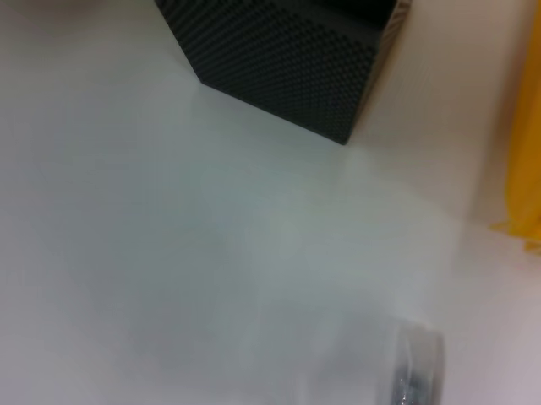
Give me the depth of the surface at [378, 388].
a: 8.2 inches
b: 44.9 inches
c: 14.4 inches
d: 25.4 inches
Answer: a
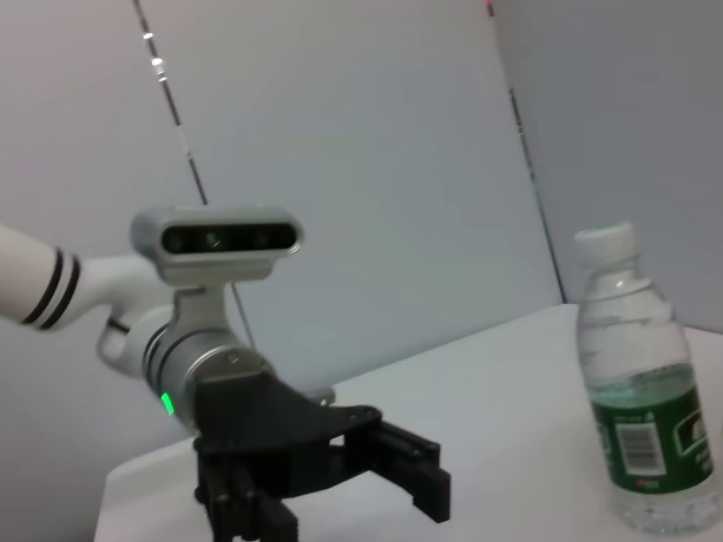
Give me the depth of the surface at [219, 349].
a: 24.6 inches
b: 37.3 inches
c: 16.2 inches
d: 56.5 inches
Answer: c
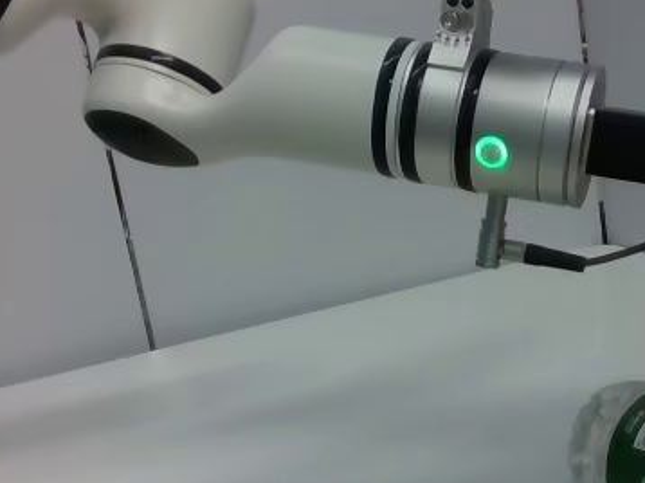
Give me the depth of the surface at [96, 154].
a: 33.2 inches
b: 66.4 inches
c: 16.6 inches
d: 132.9 inches
Answer: a
